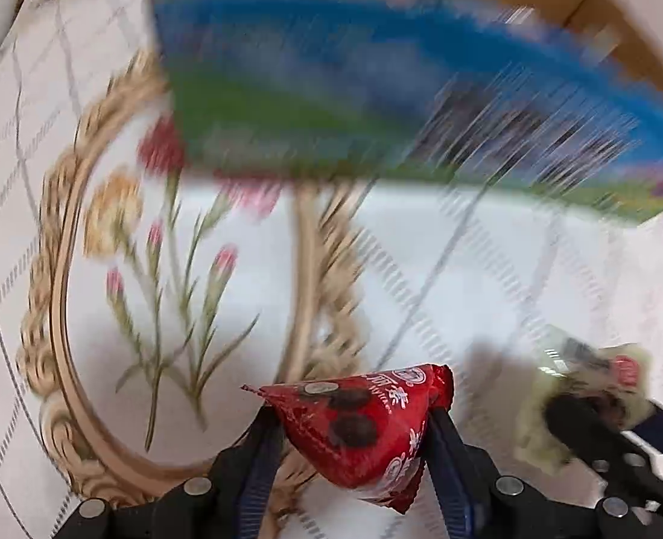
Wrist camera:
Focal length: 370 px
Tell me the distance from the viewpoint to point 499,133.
15.3 cm
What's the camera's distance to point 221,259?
18.9 cm
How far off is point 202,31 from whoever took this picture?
10.1 cm
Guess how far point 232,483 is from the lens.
7.1 cm
